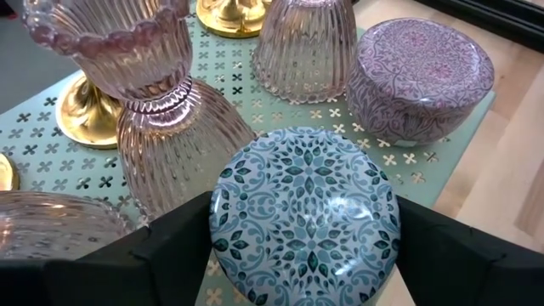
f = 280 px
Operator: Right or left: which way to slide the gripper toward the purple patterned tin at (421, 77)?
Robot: right
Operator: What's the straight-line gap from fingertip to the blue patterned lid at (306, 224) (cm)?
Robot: about 3.1 cm
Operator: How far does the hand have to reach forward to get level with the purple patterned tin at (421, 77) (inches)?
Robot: about 0.9 in
